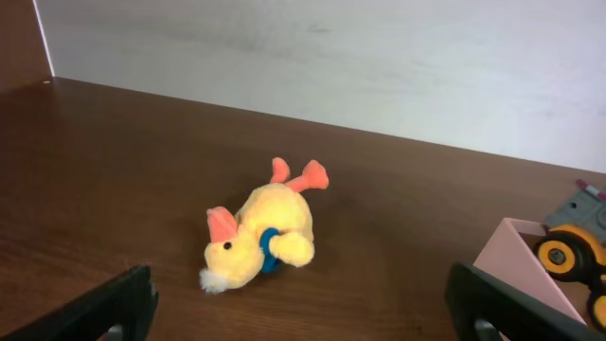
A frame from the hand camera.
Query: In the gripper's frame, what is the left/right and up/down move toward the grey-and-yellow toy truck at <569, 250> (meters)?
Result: It's 0.200m right and 0.082m down in the gripper's frame.
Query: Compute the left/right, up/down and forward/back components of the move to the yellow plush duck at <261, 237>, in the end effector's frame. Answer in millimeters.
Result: The TCP reaches the yellow plush duck at <261, 237> after a tool-frame translation of 37mm left, 98mm down and 145mm forward.
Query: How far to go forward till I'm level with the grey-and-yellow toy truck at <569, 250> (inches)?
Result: I'd say 4.3in.
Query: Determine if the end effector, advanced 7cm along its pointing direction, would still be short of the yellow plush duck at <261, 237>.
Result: yes
